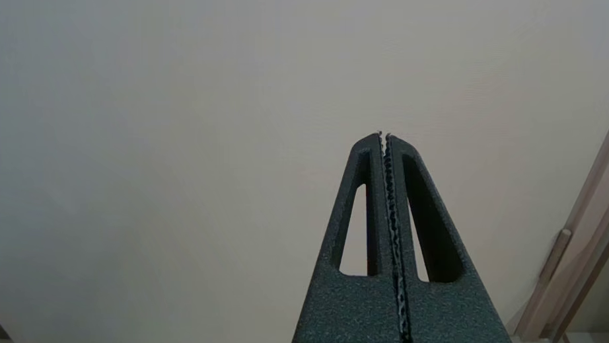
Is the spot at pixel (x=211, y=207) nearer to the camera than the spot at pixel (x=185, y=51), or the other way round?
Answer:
the spot at pixel (x=185, y=51)
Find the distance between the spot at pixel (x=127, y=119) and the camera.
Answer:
approximately 522 mm
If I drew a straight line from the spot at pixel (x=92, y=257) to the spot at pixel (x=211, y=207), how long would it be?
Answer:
approximately 211 mm
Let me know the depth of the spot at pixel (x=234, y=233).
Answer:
approximately 643 mm
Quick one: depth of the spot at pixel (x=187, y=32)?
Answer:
approximately 458 mm
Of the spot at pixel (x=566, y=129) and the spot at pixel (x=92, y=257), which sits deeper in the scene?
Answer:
the spot at pixel (x=92, y=257)
